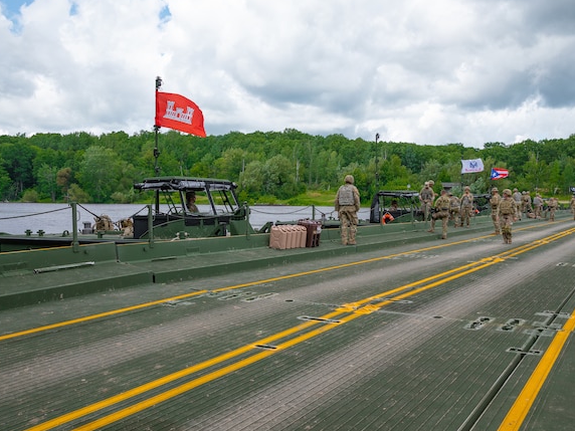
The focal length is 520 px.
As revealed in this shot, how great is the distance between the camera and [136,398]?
14.7ft

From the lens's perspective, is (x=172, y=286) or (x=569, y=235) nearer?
(x=172, y=286)

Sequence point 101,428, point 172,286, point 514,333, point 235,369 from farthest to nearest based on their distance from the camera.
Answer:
point 172,286 → point 514,333 → point 235,369 → point 101,428

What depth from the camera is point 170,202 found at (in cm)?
1655

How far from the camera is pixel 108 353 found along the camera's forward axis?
580 cm

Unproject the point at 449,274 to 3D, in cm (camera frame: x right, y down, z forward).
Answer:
(367, 135, 1142)

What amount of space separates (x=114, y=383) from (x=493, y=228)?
91.3ft

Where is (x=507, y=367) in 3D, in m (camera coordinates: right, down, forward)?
(2.25, 1.55, 5.09)

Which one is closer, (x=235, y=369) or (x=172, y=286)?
(x=235, y=369)

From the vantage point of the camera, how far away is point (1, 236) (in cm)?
1764

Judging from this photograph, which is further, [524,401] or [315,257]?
[315,257]

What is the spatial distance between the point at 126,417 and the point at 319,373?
1832mm

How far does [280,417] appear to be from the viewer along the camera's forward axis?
403cm

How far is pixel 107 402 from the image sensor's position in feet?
14.5

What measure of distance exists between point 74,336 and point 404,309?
4.63 m

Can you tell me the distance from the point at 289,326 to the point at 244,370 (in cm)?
178

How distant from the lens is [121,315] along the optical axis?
762cm

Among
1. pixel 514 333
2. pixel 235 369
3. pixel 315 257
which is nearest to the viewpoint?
pixel 235 369

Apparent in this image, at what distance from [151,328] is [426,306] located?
13.7 ft

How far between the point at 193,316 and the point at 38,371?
2.50 meters

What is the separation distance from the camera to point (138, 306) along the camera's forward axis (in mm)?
8249

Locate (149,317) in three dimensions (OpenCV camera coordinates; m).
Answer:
(-1.97, 1.47, 7.46)

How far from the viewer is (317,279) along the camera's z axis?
10971 mm
